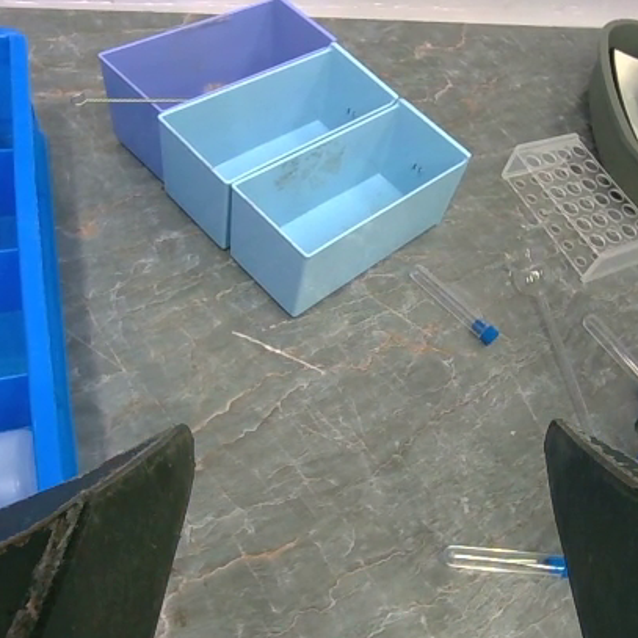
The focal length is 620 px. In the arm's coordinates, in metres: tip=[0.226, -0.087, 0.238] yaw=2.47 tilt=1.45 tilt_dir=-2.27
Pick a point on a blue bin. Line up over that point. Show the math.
Blue bin: at (320, 215)
Going straight down, the gripper lands at: (286, 615)
Error right in the picture ≈ 0.005 m
Error up in the picture ≈ 0.297 m
Picture right, in the arm's axes = (cos(yaw), sin(yaw)) = (cos(2.47), sin(2.47)) = (-0.783, 0.622)
Picture up, in the arm's axes = (-sin(yaw), cos(yaw)) = (-0.622, -0.783)
Move = error right × picture right + error up × picture up = 0.005 × (-0.783, 0.622) + 0.297 × (-0.622, -0.783) = (-0.189, -0.229) m
Target = tip + move = (0.226, -0.087) + (-0.189, -0.229) = (0.037, -0.316) m
Length of the move = √((-0.189)² + (-0.229)²) = 0.297 m
Lined up before moving (within 0.02 m)? 0.297 ≥ 0.02, so no
